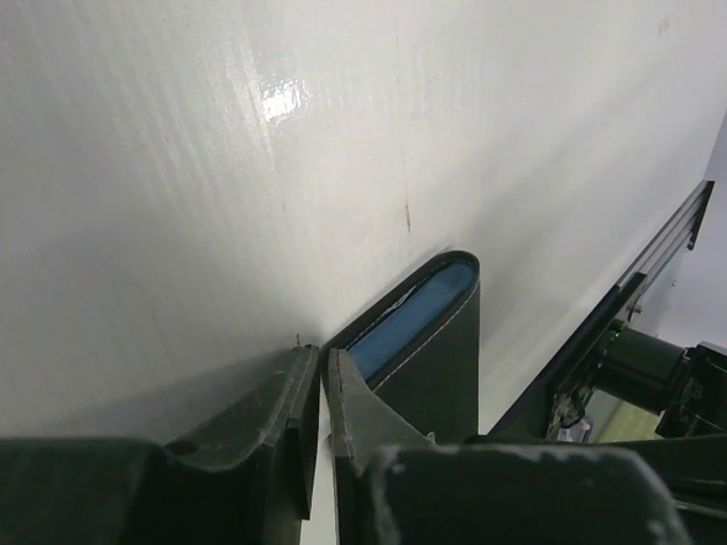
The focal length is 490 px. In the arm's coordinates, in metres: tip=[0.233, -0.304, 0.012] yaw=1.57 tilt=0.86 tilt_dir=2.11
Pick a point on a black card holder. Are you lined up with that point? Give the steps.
Black card holder: at (423, 376)
Going straight down, the gripper lands at: (312, 348)
Error right in the picture ≈ 0.037 m
Error up in the picture ≈ -0.021 m
Picture right, in the arm's axes = (cos(yaw), sin(yaw)) = (cos(1.57), sin(1.57)) = (0.001, 1.000)
Picture up, in the arm's axes = (-sin(yaw), cos(yaw)) = (-1.000, 0.001)
Move = error right × picture right + error up × picture up = 0.037 × (0.001, 1.000) + (-0.021) × (-1.000, 0.001) = (0.021, 0.037) m
Goal = tip + move = (0.233, -0.304) + (0.021, 0.037) = (0.254, -0.267) m
Distance to move = √(0.021² + 0.037²) = 0.043 m
Lined up (within 0.02 m)? 0.043 ≥ 0.02, so no
